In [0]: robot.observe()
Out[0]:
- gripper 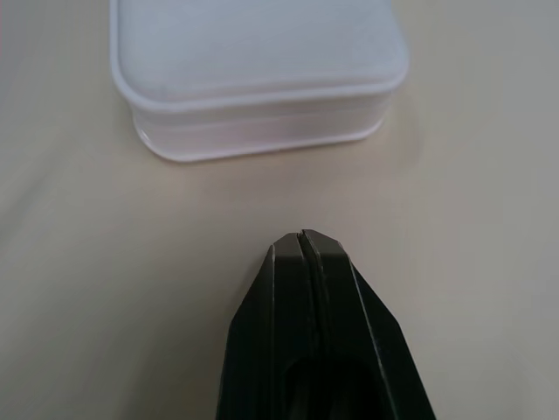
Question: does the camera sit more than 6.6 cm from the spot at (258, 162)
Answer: Yes

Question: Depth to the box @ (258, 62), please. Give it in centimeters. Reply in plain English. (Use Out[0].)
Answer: Close to 8.8 cm.

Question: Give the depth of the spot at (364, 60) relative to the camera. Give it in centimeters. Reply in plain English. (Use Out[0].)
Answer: It's about 9.1 cm away.

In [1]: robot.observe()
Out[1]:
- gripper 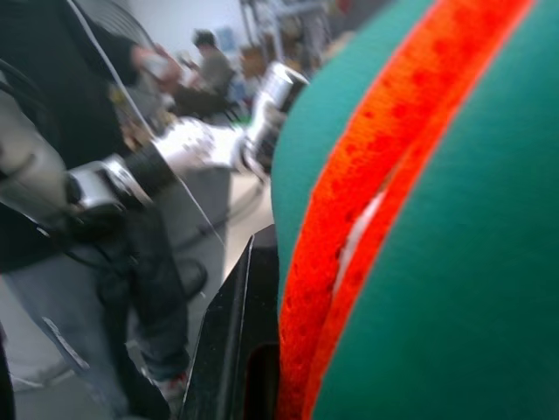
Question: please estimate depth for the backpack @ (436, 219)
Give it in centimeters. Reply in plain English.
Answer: Depth: 4.9 cm.

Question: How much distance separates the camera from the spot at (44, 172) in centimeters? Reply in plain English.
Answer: About 33.6 cm.

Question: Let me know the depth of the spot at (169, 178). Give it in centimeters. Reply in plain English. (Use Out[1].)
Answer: About 40.6 cm from the camera.

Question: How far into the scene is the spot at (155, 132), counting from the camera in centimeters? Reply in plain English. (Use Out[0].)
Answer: I'd estimate 9.6 cm.

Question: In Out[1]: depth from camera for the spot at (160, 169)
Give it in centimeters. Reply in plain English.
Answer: It's 39.7 cm away.

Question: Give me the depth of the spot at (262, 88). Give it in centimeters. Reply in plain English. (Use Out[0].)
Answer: 8.7 cm, roughly.

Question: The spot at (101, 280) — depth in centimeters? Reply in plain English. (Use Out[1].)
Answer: Its depth is about 67.9 cm.

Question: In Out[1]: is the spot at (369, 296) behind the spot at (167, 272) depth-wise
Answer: No

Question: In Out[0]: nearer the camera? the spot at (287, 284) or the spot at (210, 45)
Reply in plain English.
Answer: The spot at (287, 284) is closer.

